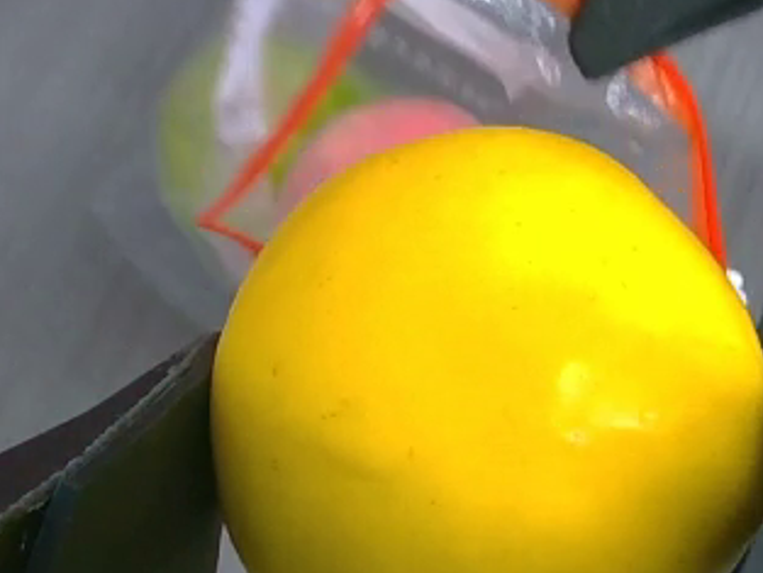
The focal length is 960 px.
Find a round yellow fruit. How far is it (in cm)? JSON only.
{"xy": [491, 388], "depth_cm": 10.6}
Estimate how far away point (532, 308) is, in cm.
11.0
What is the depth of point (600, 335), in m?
0.111
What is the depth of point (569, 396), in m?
0.107
